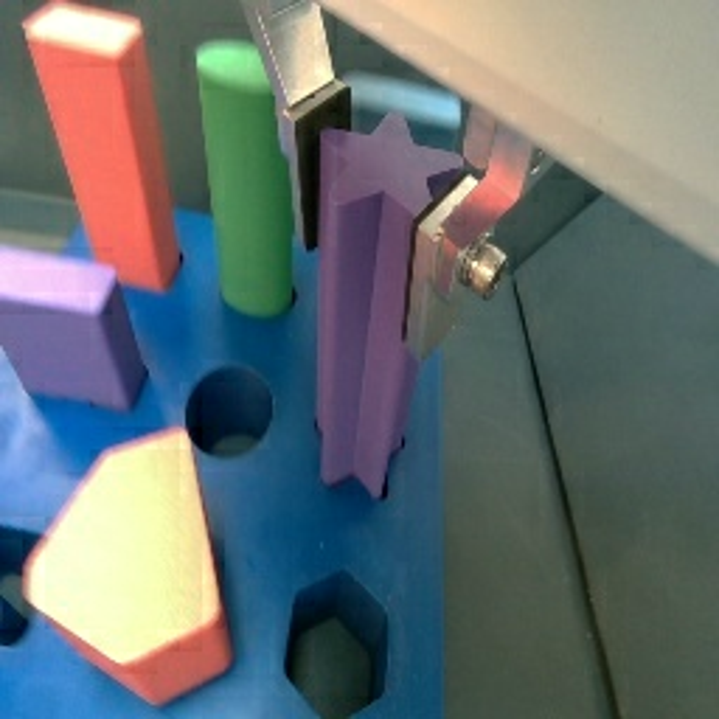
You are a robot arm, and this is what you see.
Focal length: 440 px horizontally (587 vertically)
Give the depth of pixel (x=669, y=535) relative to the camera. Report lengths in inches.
8.8 inches.
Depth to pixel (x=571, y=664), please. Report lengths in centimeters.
22.7 centimeters.
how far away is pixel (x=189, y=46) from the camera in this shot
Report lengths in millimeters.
315 millimeters.
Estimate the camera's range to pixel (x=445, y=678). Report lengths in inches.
8.5 inches.
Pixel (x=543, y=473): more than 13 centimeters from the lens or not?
Yes.
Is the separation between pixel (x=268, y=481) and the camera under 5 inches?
No.
